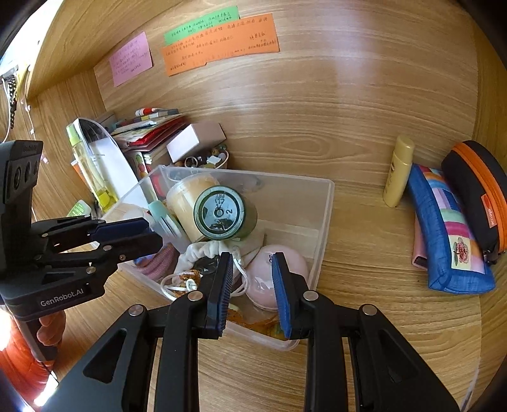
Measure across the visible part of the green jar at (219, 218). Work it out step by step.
Physical size: about 4.1 cm
Edges: (204, 236), (241, 195)
Size in the image = sqrt((241 - 204)^2 + (236 - 195)^2) = 55 px
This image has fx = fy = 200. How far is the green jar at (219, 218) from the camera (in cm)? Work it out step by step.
Depth = focal length * physical size / size in the image = 200 * 4.1 / 55 = 14.9 cm
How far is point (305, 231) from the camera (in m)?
0.236
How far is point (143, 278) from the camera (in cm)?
13.0
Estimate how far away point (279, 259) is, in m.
0.110
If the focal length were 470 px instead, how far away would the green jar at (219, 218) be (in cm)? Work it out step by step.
Depth = focal length * physical size / size in the image = 470 * 4.1 / 55 = 35.0 cm
